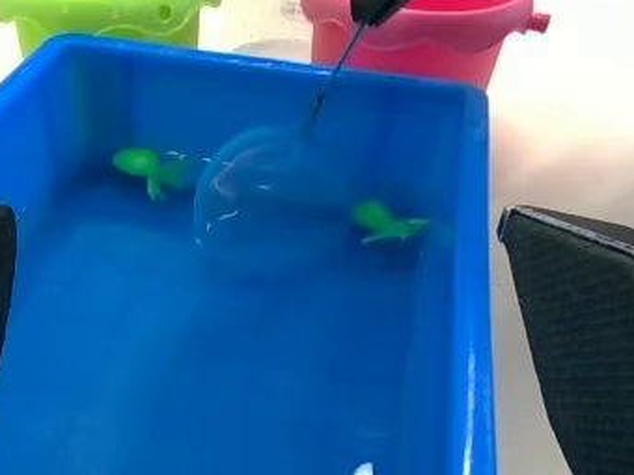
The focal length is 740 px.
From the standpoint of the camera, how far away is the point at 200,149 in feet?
1.077

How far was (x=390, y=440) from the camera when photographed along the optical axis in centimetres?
23.1

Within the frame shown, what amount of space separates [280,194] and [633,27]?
0.382 metres

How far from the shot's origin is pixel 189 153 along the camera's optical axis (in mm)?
330

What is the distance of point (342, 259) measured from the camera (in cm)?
30.3

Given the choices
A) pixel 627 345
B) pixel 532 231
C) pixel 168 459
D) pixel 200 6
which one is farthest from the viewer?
pixel 200 6

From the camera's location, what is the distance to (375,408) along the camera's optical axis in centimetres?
24.1

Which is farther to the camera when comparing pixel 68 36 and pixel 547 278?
pixel 68 36

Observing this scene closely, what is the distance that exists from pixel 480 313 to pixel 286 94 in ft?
0.480

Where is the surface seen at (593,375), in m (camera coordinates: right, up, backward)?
(0.029, -0.015, -0.081)

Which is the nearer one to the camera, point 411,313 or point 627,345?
point 627,345

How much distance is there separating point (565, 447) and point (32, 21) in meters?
0.313

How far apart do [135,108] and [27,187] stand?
0.199ft

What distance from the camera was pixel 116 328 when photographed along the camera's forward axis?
0.861 feet

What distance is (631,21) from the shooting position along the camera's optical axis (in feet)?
1.931

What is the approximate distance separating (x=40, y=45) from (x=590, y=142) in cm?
30.7

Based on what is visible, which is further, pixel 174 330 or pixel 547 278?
pixel 174 330

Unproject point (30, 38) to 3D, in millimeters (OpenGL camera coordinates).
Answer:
(-135, 94, -334)

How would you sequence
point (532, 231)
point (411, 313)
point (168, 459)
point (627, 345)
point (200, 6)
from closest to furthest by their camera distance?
point (627, 345), point (532, 231), point (168, 459), point (411, 313), point (200, 6)

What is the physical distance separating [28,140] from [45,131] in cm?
1.5

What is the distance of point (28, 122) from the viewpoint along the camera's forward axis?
29.2 centimetres

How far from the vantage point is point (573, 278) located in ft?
0.280

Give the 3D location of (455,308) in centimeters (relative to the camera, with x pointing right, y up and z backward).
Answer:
(3.6, -1.9, -19.8)
